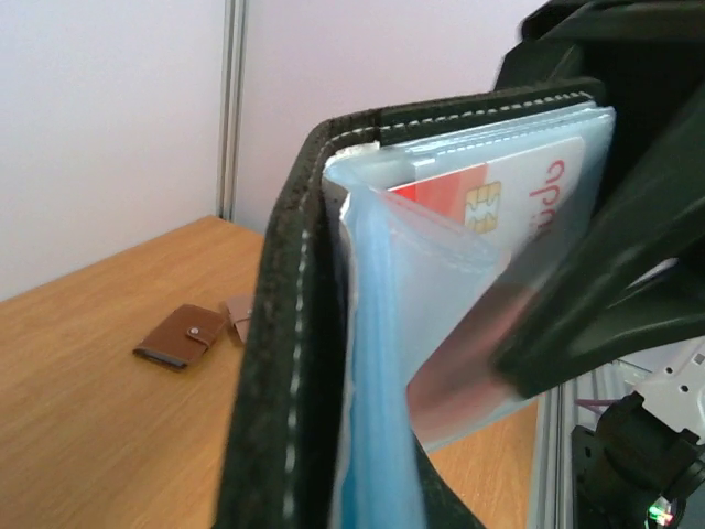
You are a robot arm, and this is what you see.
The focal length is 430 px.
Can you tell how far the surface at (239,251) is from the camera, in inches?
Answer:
31.9 in.
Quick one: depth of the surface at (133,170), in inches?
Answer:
27.7 in.
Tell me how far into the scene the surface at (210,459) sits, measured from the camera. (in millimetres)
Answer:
441 mm.
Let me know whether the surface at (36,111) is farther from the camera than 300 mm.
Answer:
Yes.
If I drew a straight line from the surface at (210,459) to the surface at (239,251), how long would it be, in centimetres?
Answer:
43.6 cm.
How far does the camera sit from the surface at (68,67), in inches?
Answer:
21.7 in.
